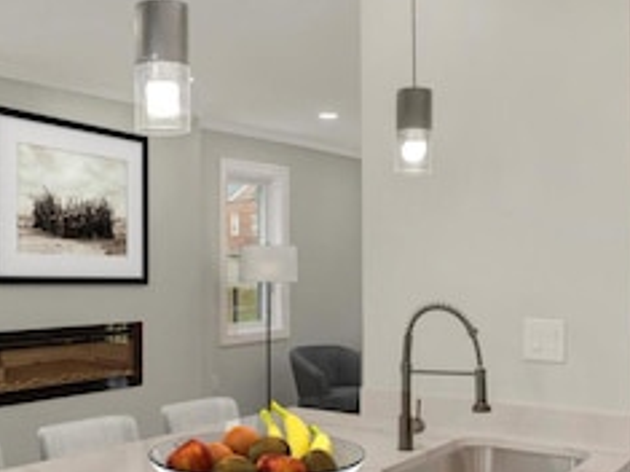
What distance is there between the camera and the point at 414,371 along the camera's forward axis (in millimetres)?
2774

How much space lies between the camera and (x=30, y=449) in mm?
5032

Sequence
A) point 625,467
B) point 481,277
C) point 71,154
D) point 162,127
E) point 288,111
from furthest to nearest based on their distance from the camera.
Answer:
point 288,111 → point 71,154 → point 481,277 → point 625,467 → point 162,127

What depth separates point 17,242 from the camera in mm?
5004

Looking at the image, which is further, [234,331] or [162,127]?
[234,331]

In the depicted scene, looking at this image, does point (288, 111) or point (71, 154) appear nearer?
point (71, 154)

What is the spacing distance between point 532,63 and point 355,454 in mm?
1506

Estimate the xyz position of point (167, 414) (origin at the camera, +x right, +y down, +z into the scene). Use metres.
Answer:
(-0.53, 0.64, 3.03)

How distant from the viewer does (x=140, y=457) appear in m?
2.39

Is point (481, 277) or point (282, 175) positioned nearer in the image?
point (481, 277)

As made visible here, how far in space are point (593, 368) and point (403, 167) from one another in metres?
0.83

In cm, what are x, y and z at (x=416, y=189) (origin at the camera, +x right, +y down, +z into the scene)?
(34, -15, 294)

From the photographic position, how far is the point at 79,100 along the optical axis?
17.9ft

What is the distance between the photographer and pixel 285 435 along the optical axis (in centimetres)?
180

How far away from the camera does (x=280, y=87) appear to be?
18.3 feet

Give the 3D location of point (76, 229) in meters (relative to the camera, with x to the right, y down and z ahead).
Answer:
(-1.49, -0.04, 5.33)

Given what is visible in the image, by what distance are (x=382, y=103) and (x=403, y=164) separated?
21.6 inches

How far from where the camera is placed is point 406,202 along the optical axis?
9.72 feet

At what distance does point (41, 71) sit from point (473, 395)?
11.3ft

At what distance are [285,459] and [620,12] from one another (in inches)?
68.6

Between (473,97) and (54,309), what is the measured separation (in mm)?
3285

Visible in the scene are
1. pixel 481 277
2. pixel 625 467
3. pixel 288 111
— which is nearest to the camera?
pixel 625 467

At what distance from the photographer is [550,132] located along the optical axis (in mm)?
2695
